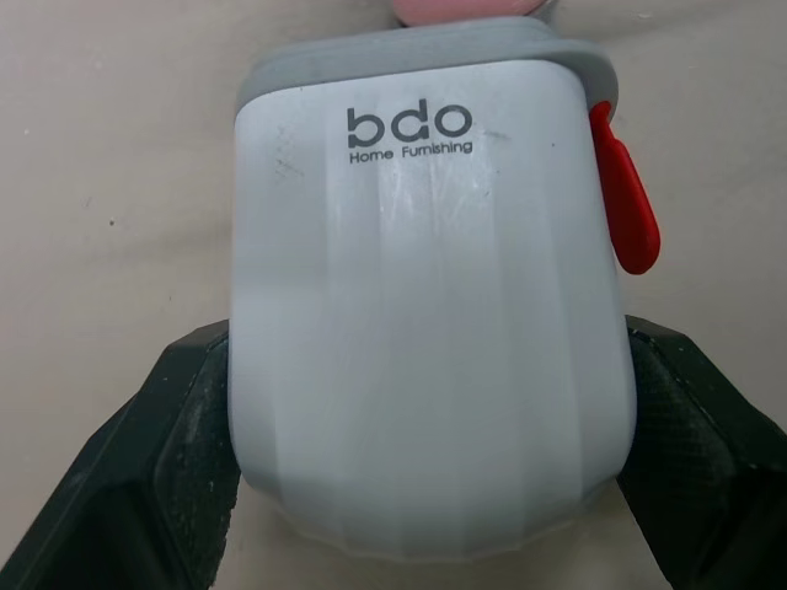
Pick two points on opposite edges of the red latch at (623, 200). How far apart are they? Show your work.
Real span ≈ 2.9 cm
Endpoints: (593, 108), (646, 269)
Apparent span = √((646 - 593)² + (269 - 108)²) = 169 px
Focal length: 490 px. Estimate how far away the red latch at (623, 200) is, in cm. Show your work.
Distance from the camera = focal length · real span / apparent span = 490 · 2.9 / 169 = 8.4 cm
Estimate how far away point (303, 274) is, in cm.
7.1
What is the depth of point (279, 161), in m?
0.08
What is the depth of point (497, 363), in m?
0.07
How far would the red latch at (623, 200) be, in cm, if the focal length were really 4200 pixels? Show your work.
Distance from the camera = focal length · real span / apparent span = 4200 · 2.9 / 169 = 72.1 cm
